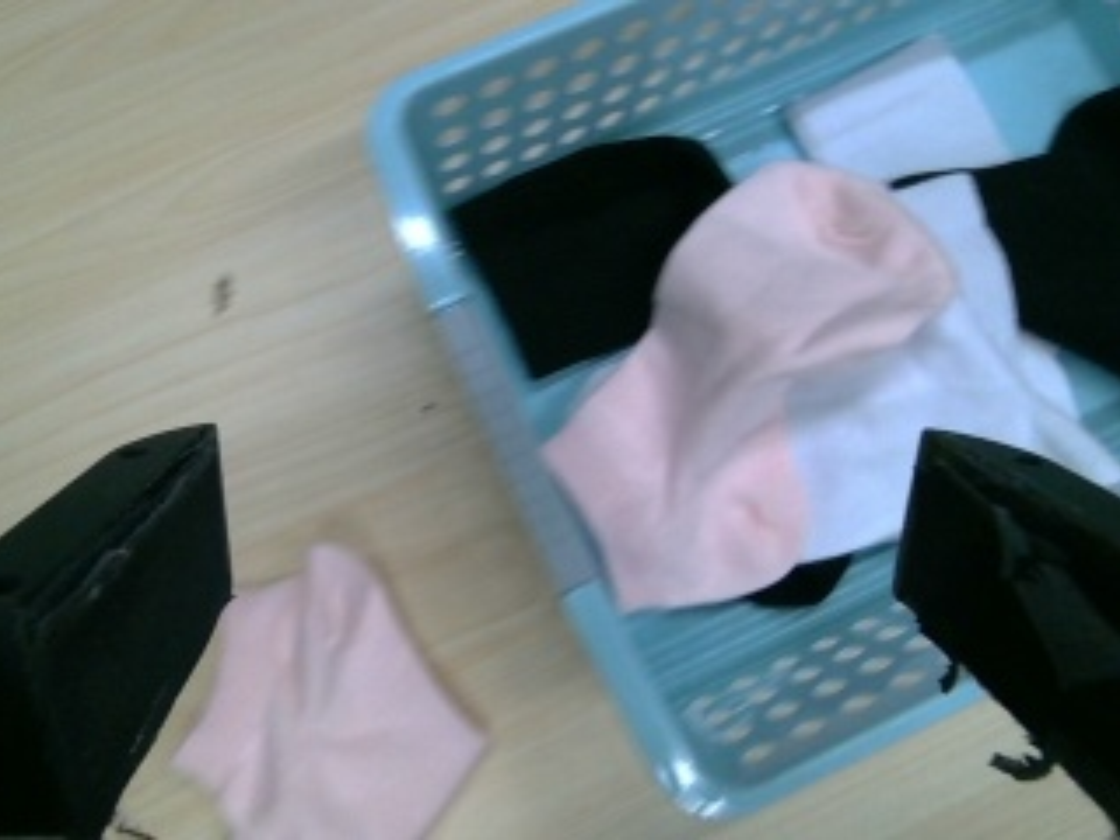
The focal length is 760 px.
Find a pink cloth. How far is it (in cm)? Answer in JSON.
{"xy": [330, 747], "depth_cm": 26.5}
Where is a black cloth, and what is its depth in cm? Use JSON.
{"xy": [568, 236], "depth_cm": 28.1}
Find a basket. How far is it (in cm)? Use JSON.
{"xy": [764, 694], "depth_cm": 23.1}
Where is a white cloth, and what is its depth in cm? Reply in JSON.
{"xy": [897, 124], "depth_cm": 28.9}
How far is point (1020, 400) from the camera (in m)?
0.246
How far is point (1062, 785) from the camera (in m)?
0.264
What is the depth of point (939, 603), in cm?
8.6
